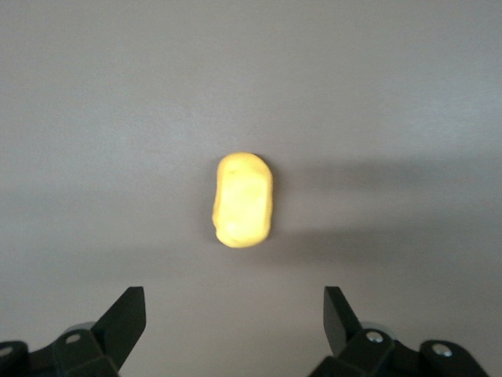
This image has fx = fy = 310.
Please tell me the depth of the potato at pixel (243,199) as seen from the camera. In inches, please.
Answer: It's 10.9 in away.
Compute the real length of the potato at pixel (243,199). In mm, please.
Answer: It measures roughly 90 mm.
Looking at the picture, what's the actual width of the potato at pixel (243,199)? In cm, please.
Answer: I'd say 5.3 cm.
